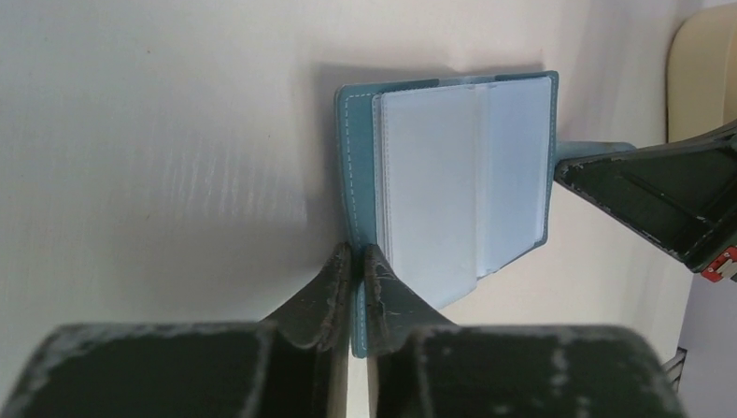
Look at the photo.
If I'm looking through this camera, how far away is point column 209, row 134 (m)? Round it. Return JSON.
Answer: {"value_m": 0.11}
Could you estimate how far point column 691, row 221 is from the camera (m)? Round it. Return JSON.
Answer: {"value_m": 0.21}
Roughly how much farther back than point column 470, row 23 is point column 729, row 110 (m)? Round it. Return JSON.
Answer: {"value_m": 0.25}
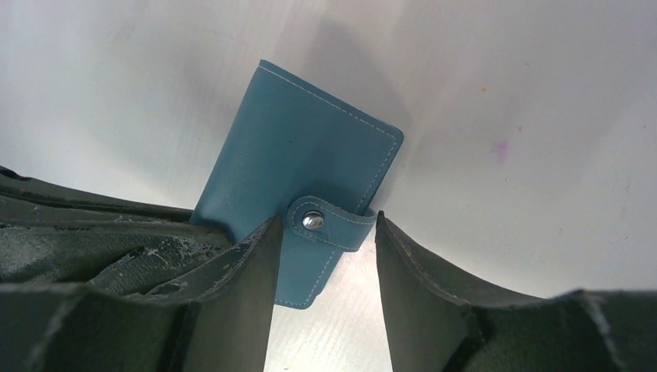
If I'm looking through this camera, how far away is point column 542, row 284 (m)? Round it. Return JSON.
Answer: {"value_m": 0.15}
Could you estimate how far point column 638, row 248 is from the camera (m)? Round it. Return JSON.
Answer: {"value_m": 0.14}
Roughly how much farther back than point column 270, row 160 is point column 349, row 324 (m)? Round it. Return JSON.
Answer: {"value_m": 0.05}
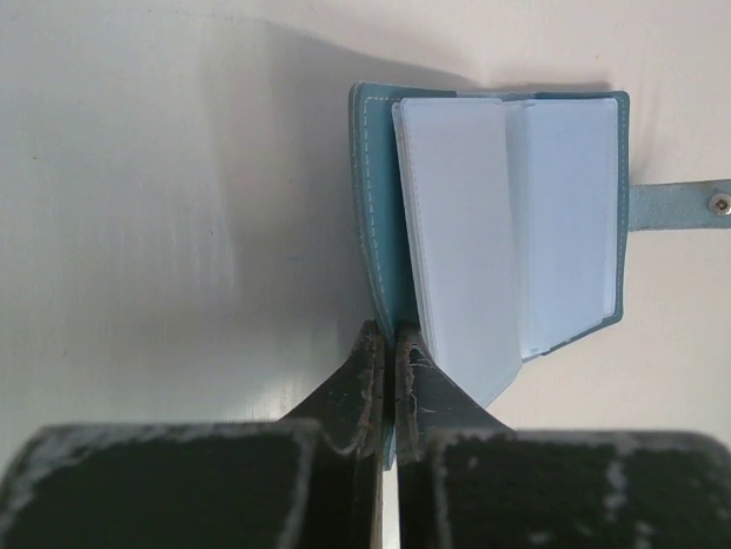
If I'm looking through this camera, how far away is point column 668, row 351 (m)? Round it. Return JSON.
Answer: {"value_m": 0.27}
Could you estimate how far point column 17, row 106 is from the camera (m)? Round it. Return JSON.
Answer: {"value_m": 0.11}
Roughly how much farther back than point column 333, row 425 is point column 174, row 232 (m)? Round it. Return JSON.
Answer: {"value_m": 0.05}
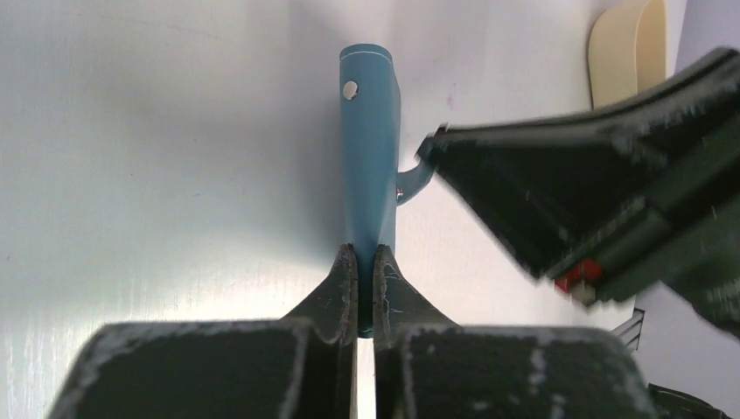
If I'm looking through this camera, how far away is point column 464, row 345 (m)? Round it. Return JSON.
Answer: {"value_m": 0.03}
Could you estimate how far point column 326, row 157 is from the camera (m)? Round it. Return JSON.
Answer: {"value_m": 0.19}
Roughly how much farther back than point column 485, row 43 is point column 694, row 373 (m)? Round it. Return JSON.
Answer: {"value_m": 0.38}
